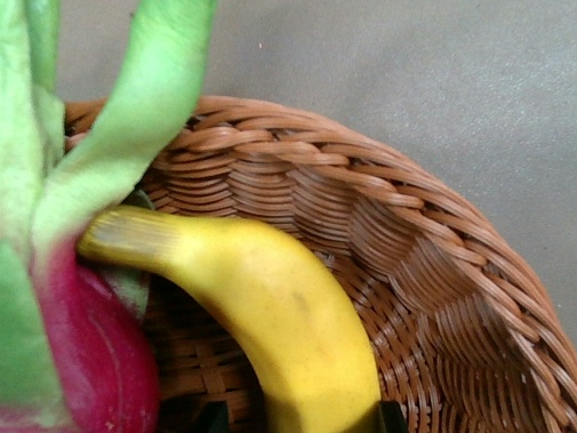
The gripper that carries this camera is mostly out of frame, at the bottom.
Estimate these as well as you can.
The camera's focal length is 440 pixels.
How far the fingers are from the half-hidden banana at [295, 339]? 51 millimeters.
